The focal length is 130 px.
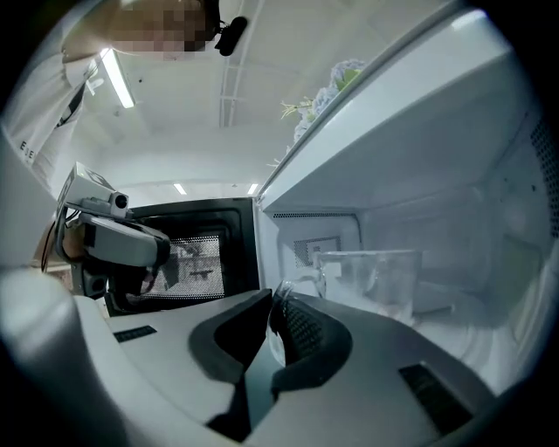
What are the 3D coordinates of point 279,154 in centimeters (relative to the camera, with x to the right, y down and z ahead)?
(2.0, -159.6, 285.1)

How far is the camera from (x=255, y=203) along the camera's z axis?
0.21 meters

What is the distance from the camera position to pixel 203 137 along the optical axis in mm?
2184

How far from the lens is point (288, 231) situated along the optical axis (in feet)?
0.76

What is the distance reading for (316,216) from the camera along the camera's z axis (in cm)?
26.3

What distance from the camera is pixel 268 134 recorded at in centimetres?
266.2

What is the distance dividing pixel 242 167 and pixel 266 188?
2.85m

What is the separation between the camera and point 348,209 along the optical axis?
0.940 feet

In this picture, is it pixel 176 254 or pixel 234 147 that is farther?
pixel 234 147

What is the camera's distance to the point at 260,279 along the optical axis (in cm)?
20.9

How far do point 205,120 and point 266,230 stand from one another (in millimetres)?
3065

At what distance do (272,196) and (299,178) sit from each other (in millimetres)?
65

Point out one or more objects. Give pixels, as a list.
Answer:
- clear glass cup (371, 281)

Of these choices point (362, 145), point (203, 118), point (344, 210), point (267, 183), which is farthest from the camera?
point (203, 118)

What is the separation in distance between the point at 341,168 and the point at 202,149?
3.04 m

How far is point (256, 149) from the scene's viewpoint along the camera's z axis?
8.764ft

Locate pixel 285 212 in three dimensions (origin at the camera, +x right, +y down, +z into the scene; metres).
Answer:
(0.011, -0.019, 0.228)

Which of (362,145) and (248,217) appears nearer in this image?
(362,145)
